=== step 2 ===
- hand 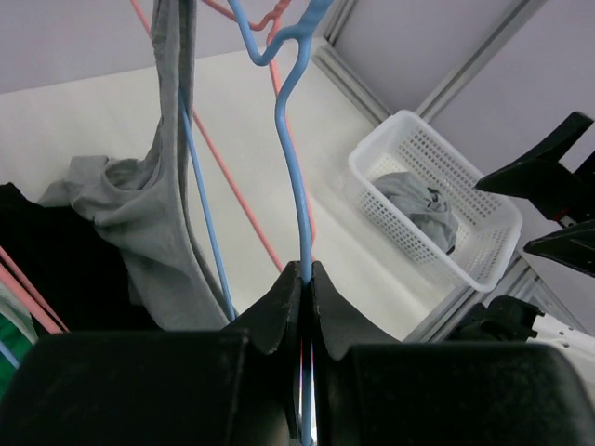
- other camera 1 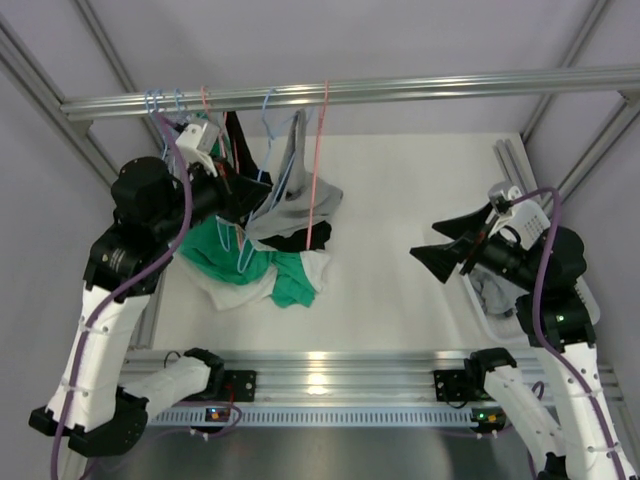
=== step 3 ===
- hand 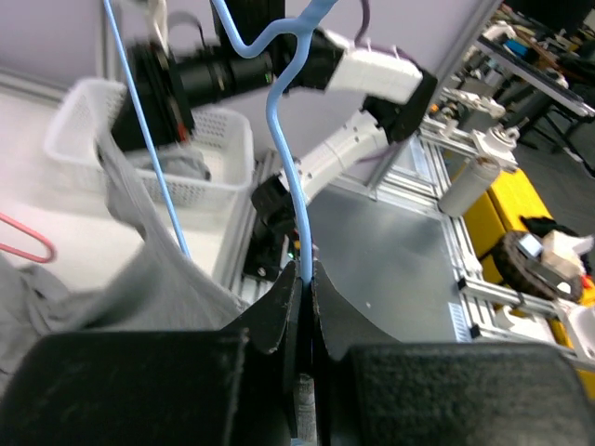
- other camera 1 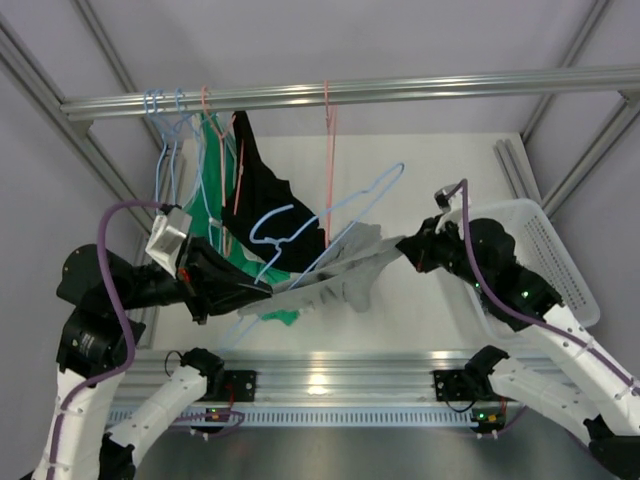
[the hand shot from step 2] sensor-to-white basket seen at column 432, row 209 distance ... 69cm.
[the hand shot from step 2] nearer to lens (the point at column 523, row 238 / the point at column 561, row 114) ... The point at column 561, row 114.
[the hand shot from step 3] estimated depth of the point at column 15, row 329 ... 49cm.
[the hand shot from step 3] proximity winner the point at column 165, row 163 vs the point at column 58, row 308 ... The point at column 58, row 308.
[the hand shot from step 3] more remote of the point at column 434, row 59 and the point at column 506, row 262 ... The point at column 506, row 262.
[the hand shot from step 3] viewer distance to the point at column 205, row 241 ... 70cm.
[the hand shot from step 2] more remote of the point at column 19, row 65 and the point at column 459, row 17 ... The point at column 459, row 17.
